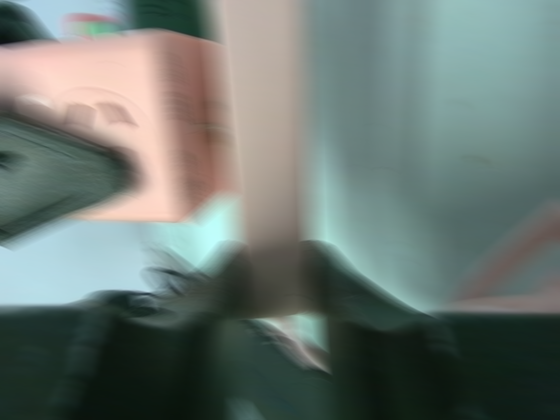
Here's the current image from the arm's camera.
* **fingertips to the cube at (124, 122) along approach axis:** 5 millimeters
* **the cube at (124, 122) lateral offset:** left 48 millimeters
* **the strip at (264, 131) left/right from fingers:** left 4 millimeters
